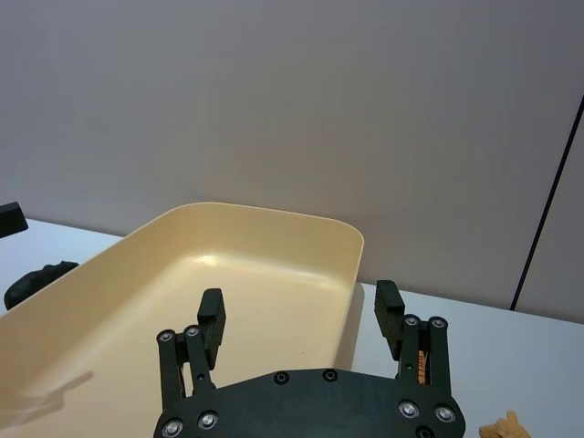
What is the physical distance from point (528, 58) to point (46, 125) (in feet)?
1.95

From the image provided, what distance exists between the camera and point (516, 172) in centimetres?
37.2

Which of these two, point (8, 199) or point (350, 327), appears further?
point (8, 199)

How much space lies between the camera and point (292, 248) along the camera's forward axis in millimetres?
462

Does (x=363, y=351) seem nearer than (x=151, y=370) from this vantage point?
No

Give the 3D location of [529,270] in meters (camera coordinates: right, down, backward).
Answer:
(0.268, 0.059, -0.405)

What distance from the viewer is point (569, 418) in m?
0.31

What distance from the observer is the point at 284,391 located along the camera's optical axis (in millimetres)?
109

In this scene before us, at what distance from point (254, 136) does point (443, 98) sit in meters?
0.21

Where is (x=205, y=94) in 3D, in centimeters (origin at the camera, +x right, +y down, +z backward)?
(-10.5, -14.8, -42.6)

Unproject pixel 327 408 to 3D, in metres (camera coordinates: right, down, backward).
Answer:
(0.010, 0.055, -0.103)

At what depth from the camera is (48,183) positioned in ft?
1.78

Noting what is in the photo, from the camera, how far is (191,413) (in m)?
0.10

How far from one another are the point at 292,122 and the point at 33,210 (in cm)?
45.9

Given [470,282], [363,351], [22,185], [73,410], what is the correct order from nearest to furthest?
1. [73,410]
2. [363,351]
3. [470,282]
4. [22,185]

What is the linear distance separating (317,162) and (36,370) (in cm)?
33.6

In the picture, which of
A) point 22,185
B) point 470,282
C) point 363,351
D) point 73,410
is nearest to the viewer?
point 73,410

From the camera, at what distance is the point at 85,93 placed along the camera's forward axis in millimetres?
466

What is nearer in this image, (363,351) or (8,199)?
(363,351)

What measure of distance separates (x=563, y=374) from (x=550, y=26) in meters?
0.33

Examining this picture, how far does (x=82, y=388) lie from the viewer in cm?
30.9

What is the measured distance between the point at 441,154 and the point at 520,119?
0.262ft

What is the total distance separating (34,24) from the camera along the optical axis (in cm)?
44.4
